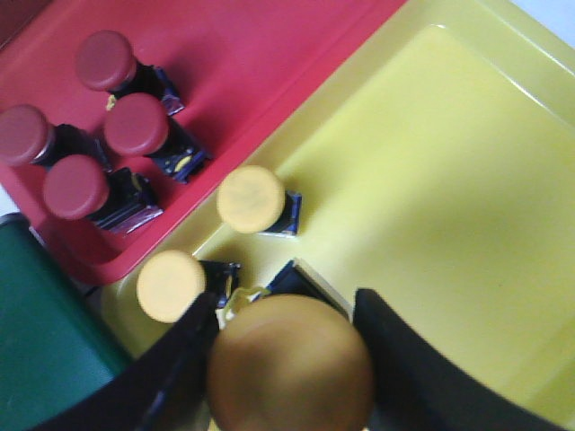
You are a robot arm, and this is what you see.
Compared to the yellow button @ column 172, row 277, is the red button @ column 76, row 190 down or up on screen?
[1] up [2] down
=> 1
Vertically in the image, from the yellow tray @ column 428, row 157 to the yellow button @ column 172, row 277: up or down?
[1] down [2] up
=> 1
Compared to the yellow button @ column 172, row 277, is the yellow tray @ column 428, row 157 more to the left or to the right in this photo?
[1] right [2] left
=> 1
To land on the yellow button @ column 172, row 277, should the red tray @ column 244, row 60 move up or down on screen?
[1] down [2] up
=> 1
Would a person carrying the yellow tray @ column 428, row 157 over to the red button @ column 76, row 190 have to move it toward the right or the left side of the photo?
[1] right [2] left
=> 2
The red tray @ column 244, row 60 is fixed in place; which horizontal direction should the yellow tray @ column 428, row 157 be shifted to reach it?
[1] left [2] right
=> 1
